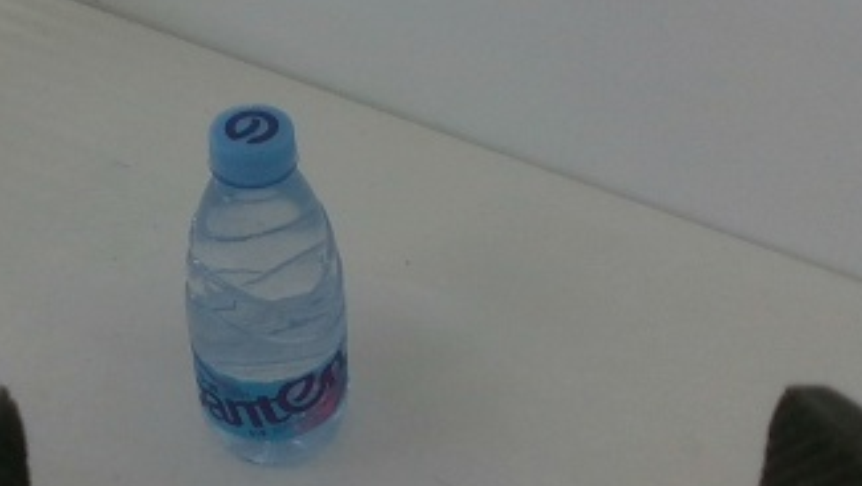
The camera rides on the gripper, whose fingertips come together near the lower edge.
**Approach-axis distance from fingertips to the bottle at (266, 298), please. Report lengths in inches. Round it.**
About 12 in.

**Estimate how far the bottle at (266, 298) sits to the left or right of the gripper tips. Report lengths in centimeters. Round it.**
Left 3 cm.

